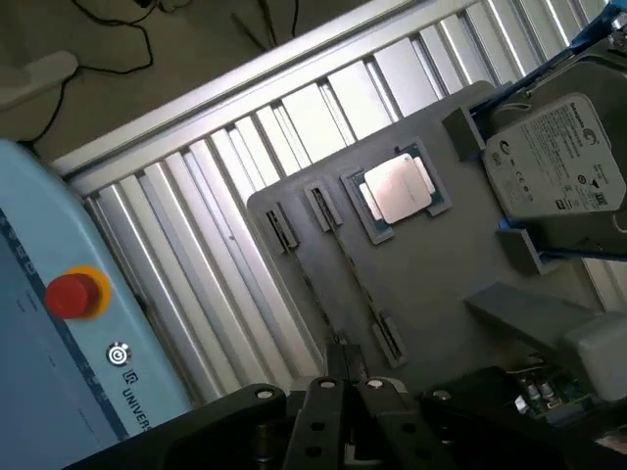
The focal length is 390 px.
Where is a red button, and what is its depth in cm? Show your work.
Pixel: (72, 296)
Endpoints: (70, 275), (74, 317)
Span in the image = √((74 - 70)² + (317 - 275)²) = 42 px
Physical span ≈ 2.8 cm
Distance from the camera = focal length × physical span / span in the image = 390 × 2.8 / 42 = 26.0 cm
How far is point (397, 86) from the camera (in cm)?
29.8
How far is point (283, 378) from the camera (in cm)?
30.7
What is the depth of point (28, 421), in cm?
27.6
